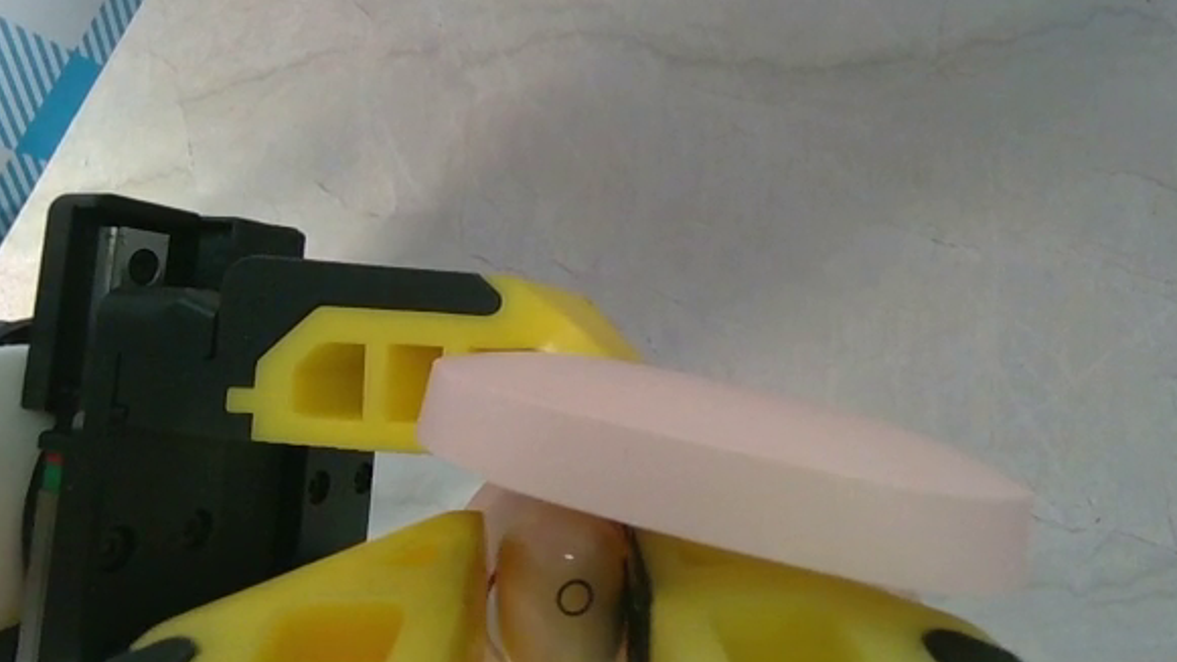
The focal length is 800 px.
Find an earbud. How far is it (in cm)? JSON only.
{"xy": [562, 559], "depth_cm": 8.8}
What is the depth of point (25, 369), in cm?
11.9
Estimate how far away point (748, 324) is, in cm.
31.5
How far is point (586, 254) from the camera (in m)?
0.353
